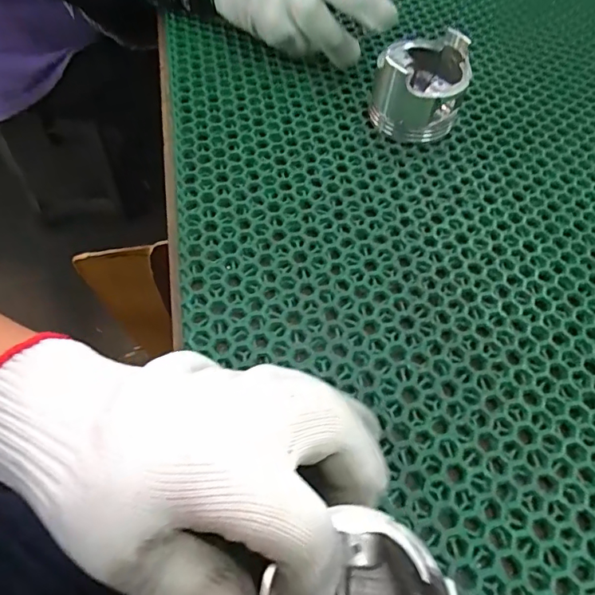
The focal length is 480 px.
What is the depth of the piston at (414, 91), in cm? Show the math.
Edges: (420, 37), (420, 143)
Real size: about 7.5 cm
Size in pixels = 143 - 37 = 106 px
Depth = focal length * real size / size in pixels = 480 * 7.5 / 106 = 34.0 cm
